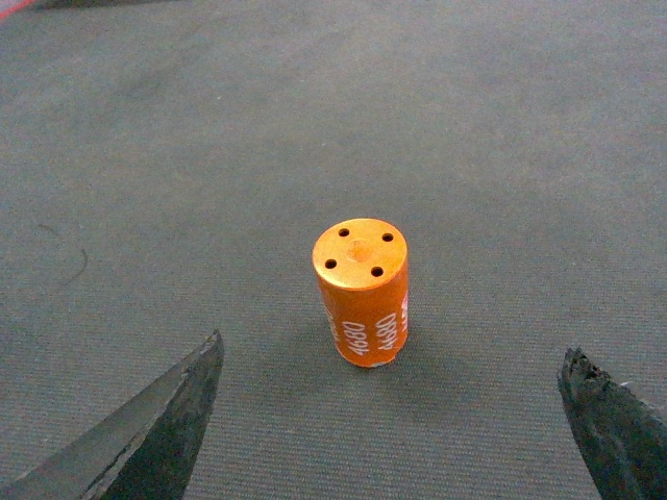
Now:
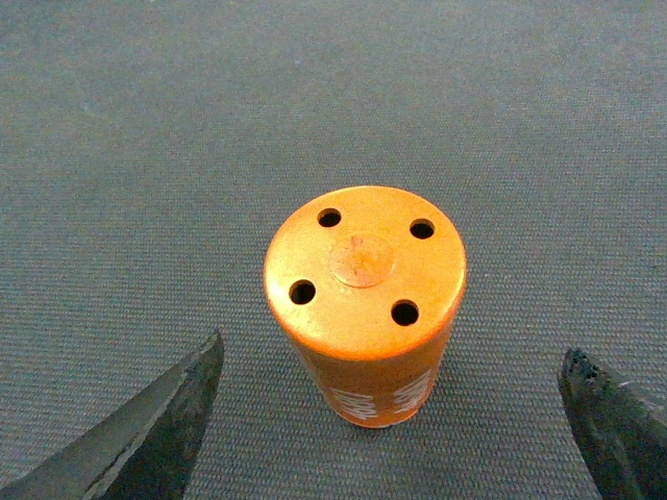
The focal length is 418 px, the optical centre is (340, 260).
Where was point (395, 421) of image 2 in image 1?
[380, 361]
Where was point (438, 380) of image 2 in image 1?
[407, 341]
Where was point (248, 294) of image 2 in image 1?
[290, 292]
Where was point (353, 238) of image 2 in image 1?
[355, 241]
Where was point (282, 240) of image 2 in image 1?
[320, 242]
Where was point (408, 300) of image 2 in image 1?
[378, 267]
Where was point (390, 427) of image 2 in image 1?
[378, 367]
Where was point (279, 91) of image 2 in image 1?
[310, 164]
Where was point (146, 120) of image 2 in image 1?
[217, 183]
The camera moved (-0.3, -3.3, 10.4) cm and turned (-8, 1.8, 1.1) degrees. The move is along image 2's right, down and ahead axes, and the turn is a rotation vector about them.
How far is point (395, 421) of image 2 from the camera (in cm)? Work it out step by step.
In image 1: (380, 361)
Lens distortion: small
Without the rotation = (380, 361) rotated by (8, -1.8, -1.1) degrees = (367, 300)
Shift in y = 300 − 421 = -121 px
Pixels from centre = 300 − 260 = 40 px
Depth = (focal length × move down − pixels from centre × move ahead) ÷ shift = (418 × (-3.3) − 40 × 10.4) ÷ (-121) = (-1379.4 − 416) ÷ (-121) = -1795.4 ÷ (-121) = 14.8 cm
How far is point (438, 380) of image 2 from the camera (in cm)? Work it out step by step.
In image 1: (407, 341)
Lens distortion: small
Without the rotation = (407, 341) rotated by (8, -1.8, -1.1) degrees = (394, 280)
Shift in y = 280 − 380 = -100 px
Pixels from centre = 280 − 260 = 20 px
Depth = (focal length × move down − pixels from centre × move ahead) ÷ shift = (418 × (-3.3) − 20 × 10.4) ÷ (-100) = (-1379.4 − 208) ÷ (-100) = -1587.4 ÷ (-100) = 15.9 cm
